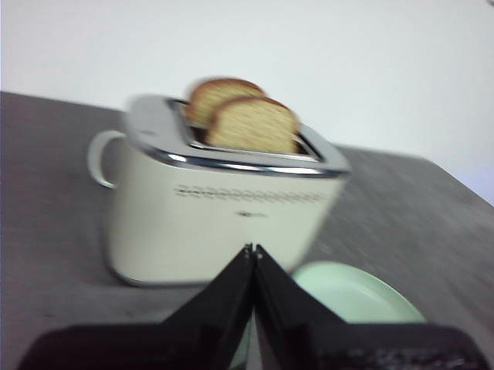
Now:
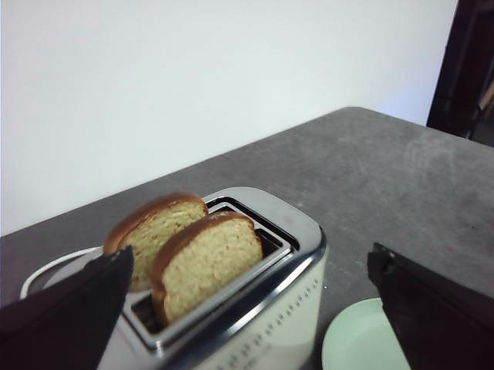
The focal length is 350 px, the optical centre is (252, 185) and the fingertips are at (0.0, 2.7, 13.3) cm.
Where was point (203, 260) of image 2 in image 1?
[251, 125]
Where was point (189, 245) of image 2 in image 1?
[247, 104]
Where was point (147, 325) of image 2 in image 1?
[191, 135]
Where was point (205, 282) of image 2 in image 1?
[244, 143]
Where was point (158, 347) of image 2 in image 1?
[192, 146]
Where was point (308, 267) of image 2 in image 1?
[320, 175]
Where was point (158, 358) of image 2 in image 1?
[189, 150]
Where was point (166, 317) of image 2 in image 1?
[205, 140]
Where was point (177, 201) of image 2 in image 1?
[248, 84]
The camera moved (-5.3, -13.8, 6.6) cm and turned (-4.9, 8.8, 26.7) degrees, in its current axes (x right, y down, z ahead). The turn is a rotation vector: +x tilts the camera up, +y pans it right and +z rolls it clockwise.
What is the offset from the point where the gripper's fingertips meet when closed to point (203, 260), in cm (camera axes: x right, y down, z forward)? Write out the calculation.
In image 1: (251, 125)
Lens distortion: small
Corrected for the turn = (251, 125) rotated by (4.9, -8.8, -26.7) degrees = (163, 113)
Shift in y = 113 − 260 = -147 px
Pixels from centre = 113 − 185 = -72 px
Depth = (focal length × move down − pixels from centre × move ahead) ÷ shift = (350 × (-13.8) − (-72) × 6.6) ÷ (-147) = (-4830 − (-475.2)) ÷ (-147) = -4354.8 ÷ (-147) = 29.6 cm
Right of the camera = (x − centre x) × depth ÷ focal length = (203 − 252) × 29.6 ÷ 350 = -4.1 cm
Down from the camera = (y − centre y) × depth ÷ focal length = (260 − 185) × 29.6 ÷ 350 = 6.3 cm
Offset = (right, down, depth) − fingertips = (-4.1, 6.3, 29.6) − (0.0, 2.7, 13.3) = (-4.1, 3.6, 16.3) cm
Between the fingers? no
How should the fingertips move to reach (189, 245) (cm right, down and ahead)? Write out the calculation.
In image 1: (247, 104)
Lens distortion: small
Corrected for the turn = (247, 104) rotated by (4.9, -8.8, -26.7) degrees = (149, 95)
Shift in y = 95 − 245 = -150 px
Pixels from centre = 95 − 185 = -90 px
Depth = (focal length × move down − pixels from centre × move ahead) ÷ shift = (350 × (-13.8) − (-90) × 6.6) ÷ (-150) = (-4830 − (-594)) ÷ (-150) = -4236 ÷ (-150) = 28.2 cm
Right of the camera = (x − centre x) × depth ÷ focal length = (189 − 252) × 28.2 ÷ 350 = -5.1 cm
Down from the camera = (y − centre y) × depth ÷ focal length = (245 − 185) × 28.2 ÷ 350 = 4.8 cm
Offset = (right, down, depth) − fingertips = (-5.1, 4.8, 28.2) − (0.0, 2.7, 13.3) = (-5.1, 2.1, 14.9) cm
Between the fingers? no
